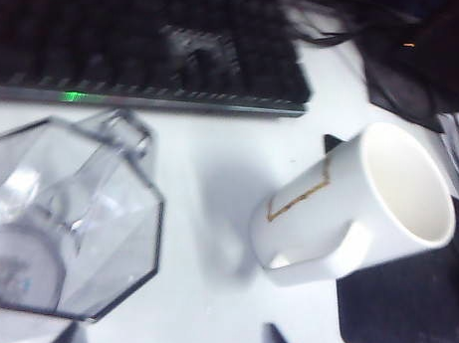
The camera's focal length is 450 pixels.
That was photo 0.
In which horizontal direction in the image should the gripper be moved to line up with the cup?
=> right
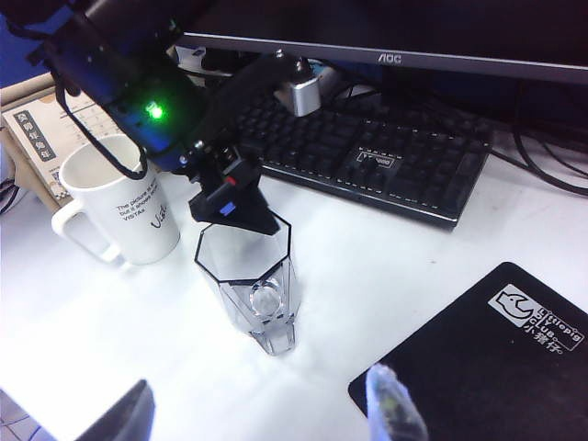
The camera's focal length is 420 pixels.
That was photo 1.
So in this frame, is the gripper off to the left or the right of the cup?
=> right
